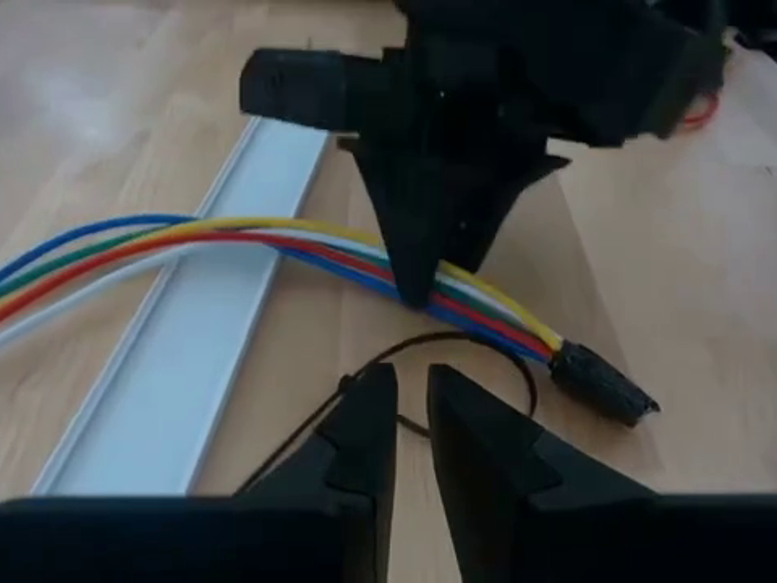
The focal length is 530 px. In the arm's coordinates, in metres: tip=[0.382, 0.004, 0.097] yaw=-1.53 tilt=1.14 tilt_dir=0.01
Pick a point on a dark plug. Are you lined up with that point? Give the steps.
Dark plug: at (604, 384)
Where the gripper would land if lowered straight down: (381, 556)
Gap right in the picture ≈ 0.090 m
Gap up in the picture ≈ 0.061 m
Picture right, in the arm's axes = (cos(yaw), sin(yaw)) = (cos(-1.53), sin(-1.53)) = (0.041, -0.999)
Picture up, in the arm's axes = (-sin(yaw), cos(yaw)) = (0.999, 0.041)
Move = gap right · picture right + gap up · picture up = 0.090 · (0.041, -0.999) + 0.061 · (0.999, 0.041) = (0.065, -0.087) m
Target = tip + move = (0.382, 0.004) + (0.065, -0.087) = (0.447, -0.083) m
Length of the move = √(0.065² + (-0.087)²) = 0.109 m
Lined up (within 0.02 m)? 0.109 ≥ 0.02, so no
